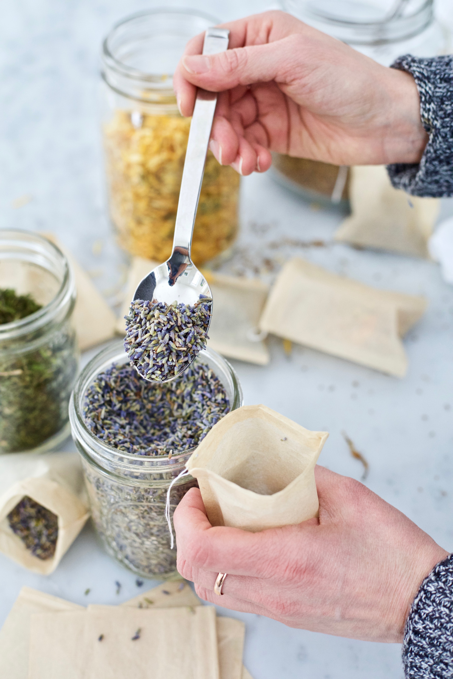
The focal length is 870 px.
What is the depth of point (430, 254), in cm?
65.1
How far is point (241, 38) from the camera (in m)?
0.506
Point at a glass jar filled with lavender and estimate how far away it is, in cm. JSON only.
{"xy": [145, 448], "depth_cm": 42.8}
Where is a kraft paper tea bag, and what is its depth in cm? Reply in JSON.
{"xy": [341, 316], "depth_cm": 58.7}
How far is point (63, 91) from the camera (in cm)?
78.5
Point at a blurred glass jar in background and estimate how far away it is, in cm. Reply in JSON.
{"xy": [157, 142], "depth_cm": 54.4}
